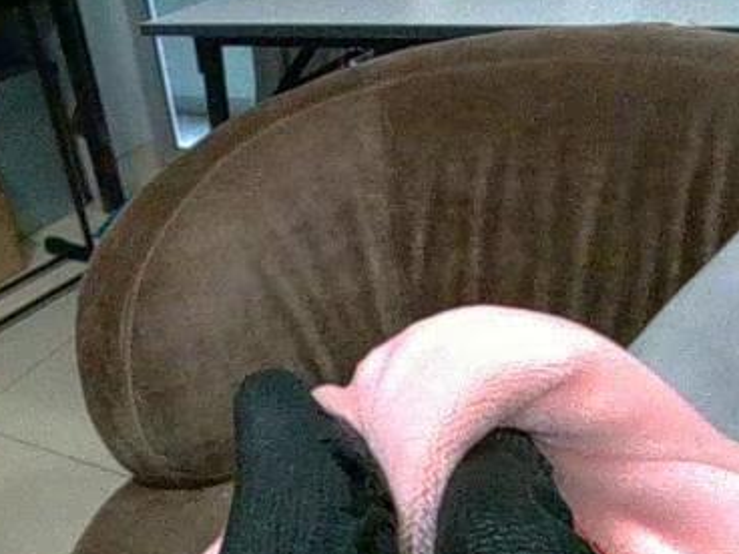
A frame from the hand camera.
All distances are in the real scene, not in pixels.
The point at <270, 384> is how far from the point at <637, 468>? -> about 4.8 centimetres
Estimate depth: the point at <270, 384>. -> about 8.6 centimetres
From the camera, how far is the point at <495, 504>? -> about 6.8 centimetres
Estimate depth: the point at <197, 458>. -> about 77.8 centimetres
Work out how far the point at <603, 392> is from the camera's viewpoint. -> about 9.4 centimetres
Let me check the distance from the point at <565, 284> to the point at <495, 504>. -> about 72.3 centimetres
Between the point at <565, 284> and the point at <488, 432>, which is further from where the shot was taken? -> the point at <565, 284>
